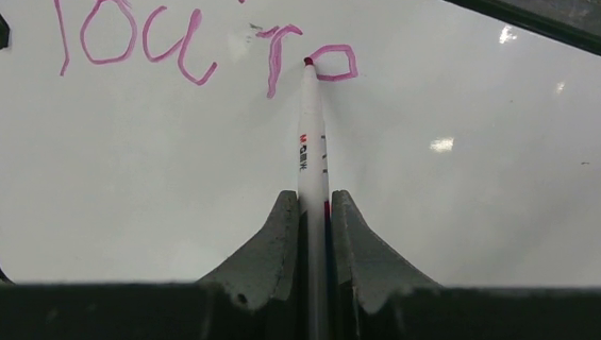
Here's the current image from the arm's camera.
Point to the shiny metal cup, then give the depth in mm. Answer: There isn't a shiny metal cup in this view.
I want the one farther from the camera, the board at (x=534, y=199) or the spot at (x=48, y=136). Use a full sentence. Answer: Between the spot at (x=48, y=136) and the board at (x=534, y=199), the one that lies farther from the camera is the spot at (x=48, y=136).
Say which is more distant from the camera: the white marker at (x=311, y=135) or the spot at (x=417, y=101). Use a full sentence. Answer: Between the white marker at (x=311, y=135) and the spot at (x=417, y=101), the more distant from the lens is the spot at (x=417, y=101).
